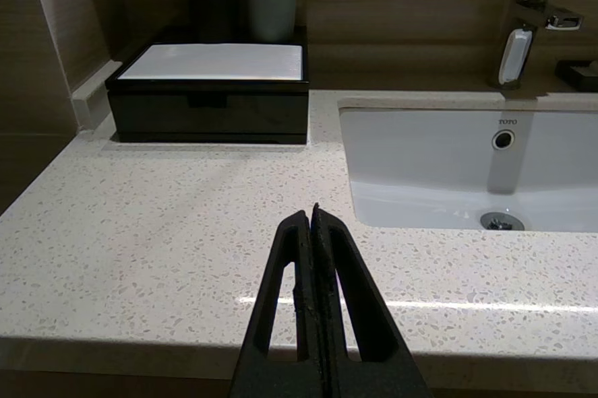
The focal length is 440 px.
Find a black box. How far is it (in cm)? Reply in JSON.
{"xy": [210, 101], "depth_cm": 47.1}
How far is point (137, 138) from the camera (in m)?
0.500
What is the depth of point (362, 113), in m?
0.623
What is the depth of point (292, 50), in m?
0.552
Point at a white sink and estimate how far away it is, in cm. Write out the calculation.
Location: (422, 196)
Endpoints: (521, 222), (524, 112)
Size in the image = sqrt((524 - 521)^2 + (222 - 112)^2) = 110 px
True size: about 15.6 cm
Distance = focal length * true size / size in the image = 440 * 15.6 / 110 = 62.4 cm
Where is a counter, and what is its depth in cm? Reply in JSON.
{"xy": [145, 236], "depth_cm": 37.1}
